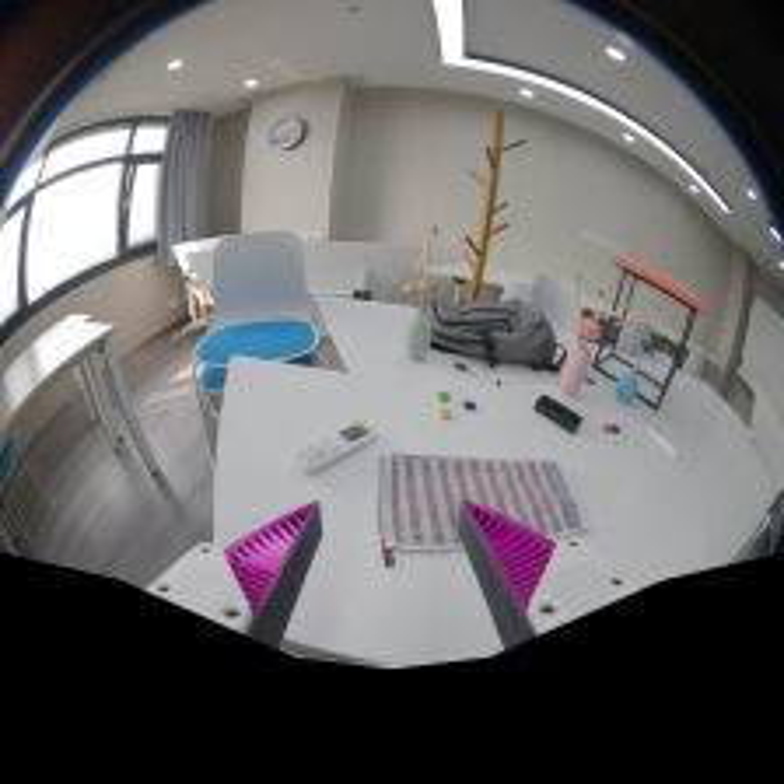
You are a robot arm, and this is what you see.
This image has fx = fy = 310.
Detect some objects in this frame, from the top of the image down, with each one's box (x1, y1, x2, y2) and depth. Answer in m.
white chair: [192, 231, 318, 455], 1.152 m
white chair: [528, 273, 581, 346], 1.675 m
gray backpack: [430, 298, 564, 371], 0.910 m
white chair: [616, 318, 651, 357], 2.056 m
pink bottle: [560, 343, 592, 396], 0.764 m
blue bottle: [616, 368, 640, 406], 0.788 m
white remote control: [294, 424, 374, 472], 0.549 m
striped cloth pouch: [378, 455, 584, 550], 0.466 m

